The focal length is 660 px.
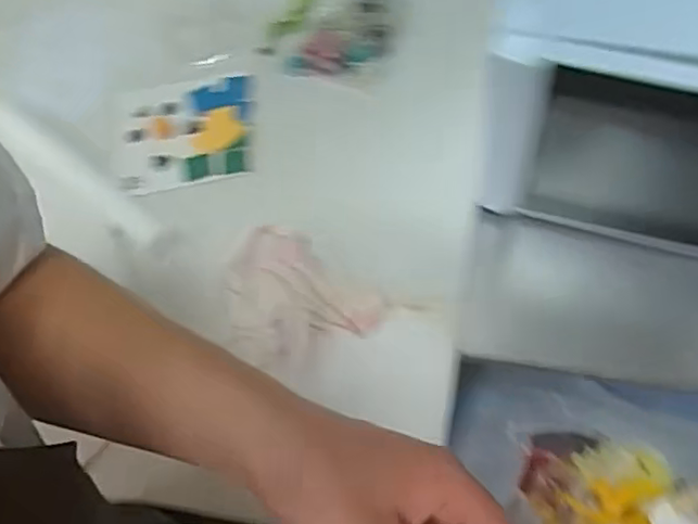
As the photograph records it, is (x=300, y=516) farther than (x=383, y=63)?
No

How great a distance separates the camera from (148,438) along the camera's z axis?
1.160 feet

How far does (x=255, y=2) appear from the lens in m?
0.949

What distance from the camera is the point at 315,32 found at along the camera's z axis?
87.3cm

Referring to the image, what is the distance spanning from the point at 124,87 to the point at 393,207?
0.431 metres

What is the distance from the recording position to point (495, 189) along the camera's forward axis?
0.704 m

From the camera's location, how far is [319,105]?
82.9 centimetres

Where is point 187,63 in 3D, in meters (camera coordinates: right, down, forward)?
(-0.219, -0.274, 0.929)

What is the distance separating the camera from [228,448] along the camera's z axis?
317 mm

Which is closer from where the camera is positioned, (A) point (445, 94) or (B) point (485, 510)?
(B) point (485, 510)

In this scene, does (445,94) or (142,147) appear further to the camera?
(142,147)

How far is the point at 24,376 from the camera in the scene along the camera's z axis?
0.367 meters

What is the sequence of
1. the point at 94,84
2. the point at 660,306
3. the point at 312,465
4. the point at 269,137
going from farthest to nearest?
the point at 94,84, the point at 269,137, the point at 660,306, the point at 312,465

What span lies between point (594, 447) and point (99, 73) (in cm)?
97.5

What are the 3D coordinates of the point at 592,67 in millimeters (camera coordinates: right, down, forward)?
(189, -151, 487)

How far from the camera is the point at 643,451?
1.090 m

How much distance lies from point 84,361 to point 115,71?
2.318ft

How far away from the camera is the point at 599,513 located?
1.080 meters

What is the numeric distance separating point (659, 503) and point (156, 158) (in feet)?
3.157

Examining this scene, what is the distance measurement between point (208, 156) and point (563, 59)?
0.460 metres

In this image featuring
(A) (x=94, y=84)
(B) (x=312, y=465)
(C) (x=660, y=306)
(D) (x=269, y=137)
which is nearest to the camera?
(B) (x=312, y=465)

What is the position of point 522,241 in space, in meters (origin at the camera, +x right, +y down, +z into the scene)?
(0.200, -0.023, 0.732)

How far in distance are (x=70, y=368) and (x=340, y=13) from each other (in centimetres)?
65.0
